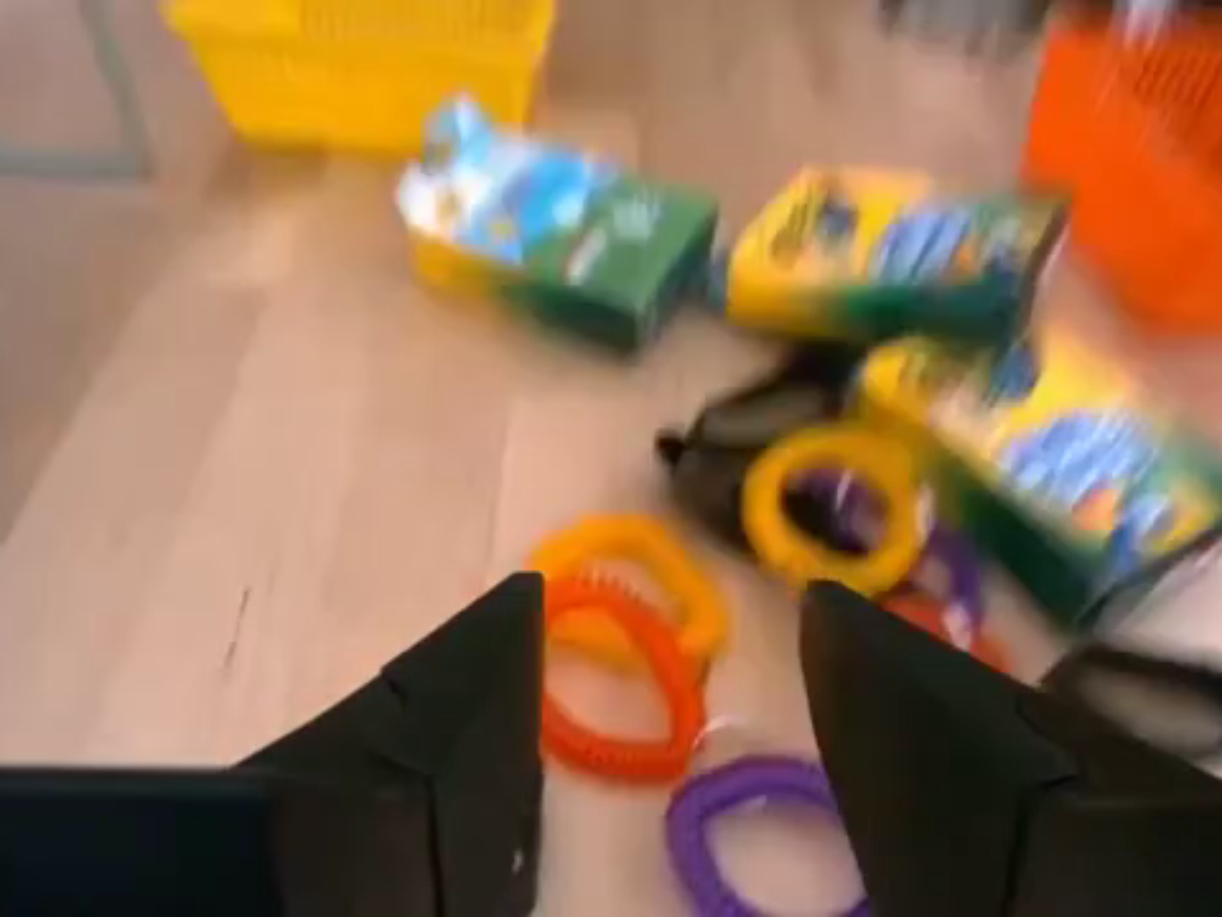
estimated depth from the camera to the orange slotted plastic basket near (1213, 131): 20.2 inches.
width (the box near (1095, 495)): 4.9 inches.
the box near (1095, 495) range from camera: 11.5 inches.
